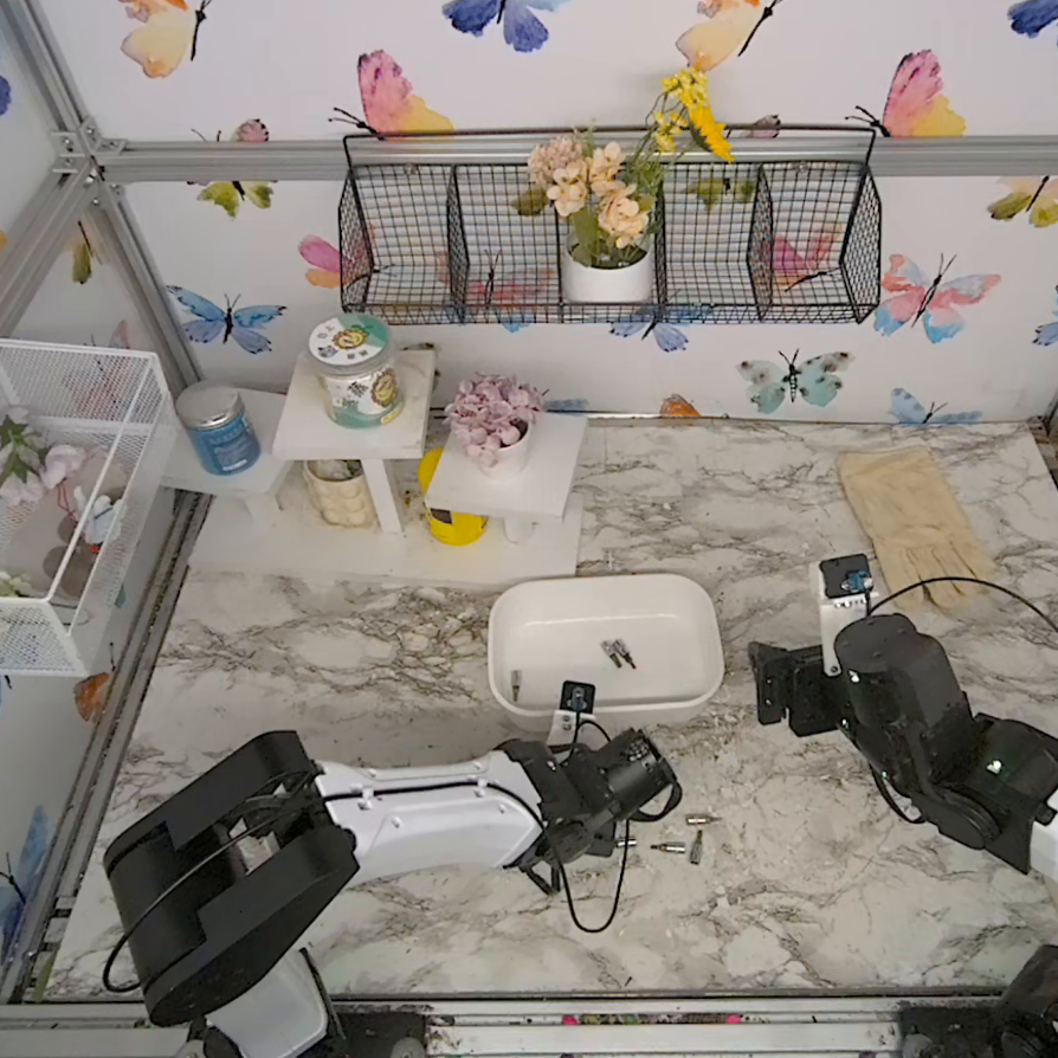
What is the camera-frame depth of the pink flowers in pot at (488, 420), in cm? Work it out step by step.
Edge pixels: (447, 406), (530, 434)
Physical size ~ 8.8 cm
Size in pixels = sqrt((530 - 447)**2 + (434 - 406)**2) = 88 px
Focal length ~ 890 px
Distance = focal length * physical size / size in pixels = 890 * 8.8 / 88 = 89.0 cm
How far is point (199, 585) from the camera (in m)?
1.071
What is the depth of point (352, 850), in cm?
46.0
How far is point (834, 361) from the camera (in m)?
1.190
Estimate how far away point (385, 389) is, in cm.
88.1
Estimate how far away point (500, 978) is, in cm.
80.1
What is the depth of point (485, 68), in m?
0.906
